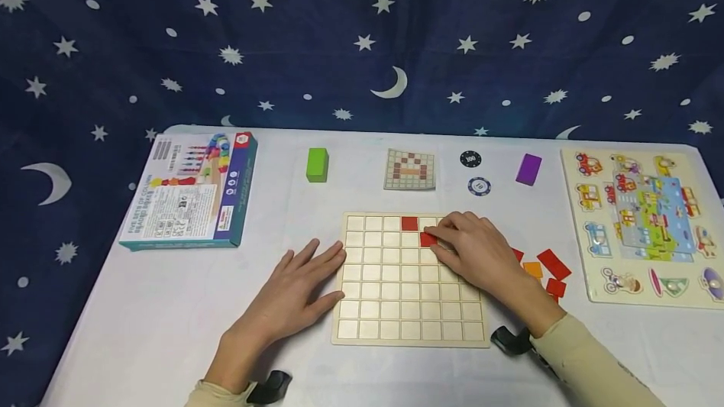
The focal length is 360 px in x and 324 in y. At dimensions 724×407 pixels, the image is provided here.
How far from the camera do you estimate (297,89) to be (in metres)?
0.59

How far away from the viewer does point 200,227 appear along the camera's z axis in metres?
0.57

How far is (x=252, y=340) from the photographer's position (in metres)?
0.43

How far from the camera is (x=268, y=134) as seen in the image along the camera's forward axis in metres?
0.69

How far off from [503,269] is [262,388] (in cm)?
33.5

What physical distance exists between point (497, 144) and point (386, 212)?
259 mm

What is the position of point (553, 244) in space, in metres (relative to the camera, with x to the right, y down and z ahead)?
(0.305, 0.072, 0.546)

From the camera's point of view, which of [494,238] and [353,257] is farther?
[353,257]

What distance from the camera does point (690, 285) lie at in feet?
1.65

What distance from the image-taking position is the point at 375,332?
51.3 cm

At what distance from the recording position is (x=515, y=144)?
0.64 metres

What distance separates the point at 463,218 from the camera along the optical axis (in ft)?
1.69

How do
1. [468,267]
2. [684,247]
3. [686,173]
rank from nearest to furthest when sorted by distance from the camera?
[468,267] → [684,247] → [686,173]

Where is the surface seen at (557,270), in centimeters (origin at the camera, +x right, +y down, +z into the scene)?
(30.0, 11.4, 53.0)

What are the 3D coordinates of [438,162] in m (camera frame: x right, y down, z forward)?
(0.139, -0.082, 0.636)

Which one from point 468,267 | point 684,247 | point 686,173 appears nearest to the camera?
point 468,267

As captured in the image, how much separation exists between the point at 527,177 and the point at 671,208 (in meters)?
0.24

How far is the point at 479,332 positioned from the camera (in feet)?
1.64

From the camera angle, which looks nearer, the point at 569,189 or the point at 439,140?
the point at 569,189

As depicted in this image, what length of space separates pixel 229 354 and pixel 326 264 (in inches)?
6.79

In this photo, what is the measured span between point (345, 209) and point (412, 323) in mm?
224

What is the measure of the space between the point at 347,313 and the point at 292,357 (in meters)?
0.10

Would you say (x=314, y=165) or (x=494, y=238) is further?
(x=314, y=165)
